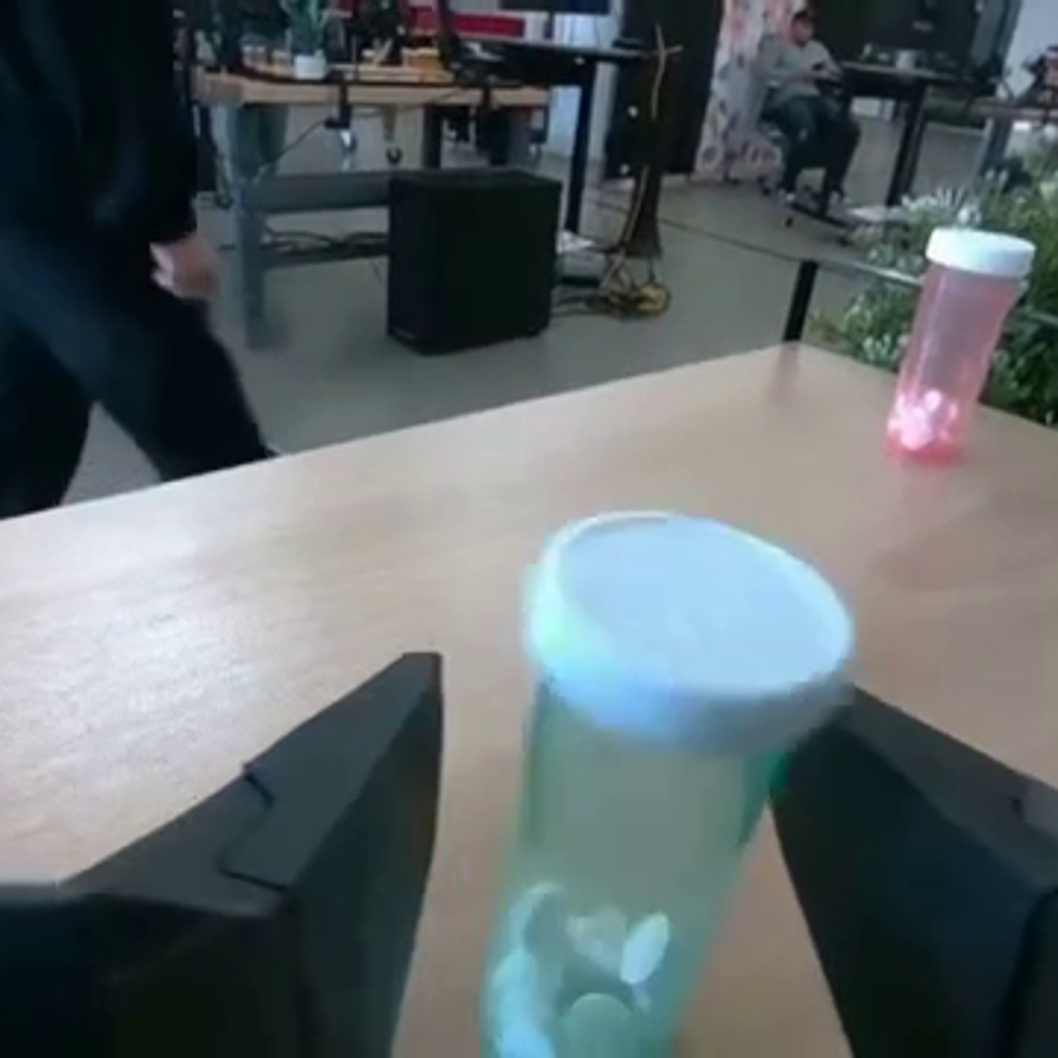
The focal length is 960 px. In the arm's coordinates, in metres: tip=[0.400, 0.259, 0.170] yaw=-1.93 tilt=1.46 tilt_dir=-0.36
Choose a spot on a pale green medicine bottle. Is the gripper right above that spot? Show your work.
Pale green medicine bottle: pixel (692, 677)
Where the gripper would land: (588, 908)
Offset right in the picture ≈ 0.002 m
Offset up in the picture ≈ -0.024 m (measured parallel to the ground, though from here the point appears above the landing spot)
Picture right, in the arm's axes = (cos(yaw), sin(yaw)) = (cos(-1.93), sin(-1.93)) = (-0.352, -0.936)
Picture up, in the arm's axes = (-sin(yaw), cos(yaw)) = (0.936, -0.352)
Move = offset right × picture right + offset up × picture up = 0.002 × (-0.352, -0.936) + (-0.024) × (0.936, -0.352) = (-0.023, 0.007) m
Goal = tip + move = (0.400, 0.259) + (-0.023, 0.007) = (0.377, 0.266) m
Distance to move = √((-0.023)² + 0.007²) = 0.024 m
Lined up (within 0.02 m)? 0.024 ≥ 0.02, so no
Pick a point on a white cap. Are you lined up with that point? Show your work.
White cap: pixel (745, 642)
Where the gripper would land: (588, 908)
Offset right in the picture ≈ 0.007 m
Offset up in the picture ≈ -0.019 m (measured parallel to the ground, though from here the point appears above the landing spot)
Picture right, in the arm's axes = (cos(yaw), sin(yaw)) = (cos(-1.93), sin(-1.93)) = (-0.352, -0.936)
Picture up, in the arm's axes = (-sin(yaw), cos(yaw)) = (0.936, -0.352)
Move = offset right × picture right + offset up × picture up = 0.007 × (-0.352, -0.936) + (-0.019) × (0.936, -0.352) = (-0.020, 0.000) m
Goal = tip + move = (0.400, 0.259) + (-0.020, 0.000) = (0.380, 0.259) m
Distance to move = √((-0.020)² + 0.000²) = 0.02000 m
Lined up (within 0.02 m)? 0.02000 ≥ 0.02, so no
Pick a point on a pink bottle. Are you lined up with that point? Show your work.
Pink bottle: pixel (980, 263)
Where the gripper would land: (588, 908)
Offset right in the picture ≈ 0.106 m
Offset up in the picture ≈ 0.169 m
Picture right, in the arm's axes = (cos(yaw), sin(yaw)) = (cos(-1.93), sin(-1.93)) = (-0.352, -0.936)
Picture up, in the arm's axes = (-sin(yaw), cos(yaw)) = (0.936, -0.352)
Move = offset right × picture right + offset up × picture up = 0.106 × (-0.352, -0.936) + 0.169 × (0.936, -0.352) = (0.121, -0.159) m
Goal = tip + move = (0.400, 0.259) + (0.121, -0.159) = (0.521, 0.100) m
Distance to move = √(0.121² + (-0.159)²) = 0.200 m
Lined up (within 0.02 m)? 0.200 ≥ 0.02, so no
